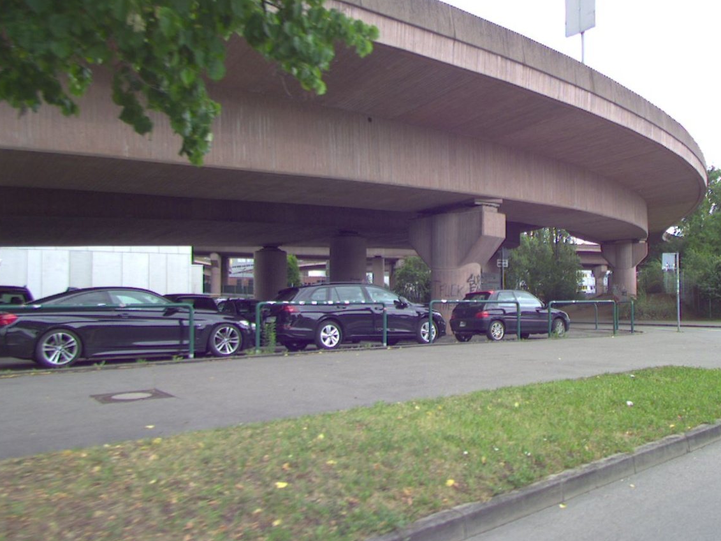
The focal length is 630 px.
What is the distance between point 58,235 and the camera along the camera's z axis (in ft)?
99.9

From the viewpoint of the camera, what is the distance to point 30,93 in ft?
16.2

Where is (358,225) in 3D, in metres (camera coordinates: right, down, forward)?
(-0.04, -2.31, 33.99)

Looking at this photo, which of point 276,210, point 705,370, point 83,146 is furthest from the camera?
point 276,210

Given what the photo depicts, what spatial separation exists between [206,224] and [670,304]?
116 feet

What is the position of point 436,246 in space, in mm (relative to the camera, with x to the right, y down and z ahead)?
(2995, -887, 24312)

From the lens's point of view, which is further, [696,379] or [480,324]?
[480,324]

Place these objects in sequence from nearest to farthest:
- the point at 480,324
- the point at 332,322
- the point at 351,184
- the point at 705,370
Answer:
the point at 705,370
the point at 332,322
the point at 480,324
the point at 351,184

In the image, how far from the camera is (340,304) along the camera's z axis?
1386 cm

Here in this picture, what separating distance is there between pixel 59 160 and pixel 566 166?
20.4 metres

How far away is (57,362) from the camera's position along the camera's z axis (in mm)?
10925

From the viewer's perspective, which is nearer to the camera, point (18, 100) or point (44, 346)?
point (18, 100)

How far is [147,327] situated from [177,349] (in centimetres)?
69

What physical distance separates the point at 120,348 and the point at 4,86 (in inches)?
277

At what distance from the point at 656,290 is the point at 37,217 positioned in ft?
163

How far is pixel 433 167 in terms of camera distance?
21.2 meters

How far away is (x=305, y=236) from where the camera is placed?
37516 mm

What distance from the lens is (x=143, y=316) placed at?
38.3 feet

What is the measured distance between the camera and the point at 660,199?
45.3m

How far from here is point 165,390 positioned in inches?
323

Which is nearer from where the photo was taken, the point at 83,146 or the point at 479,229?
the point at 83,146

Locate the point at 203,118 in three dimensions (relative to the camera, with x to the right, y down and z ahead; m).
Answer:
(-1.07, -1.01, 4.51)

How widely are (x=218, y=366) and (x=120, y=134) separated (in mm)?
7369
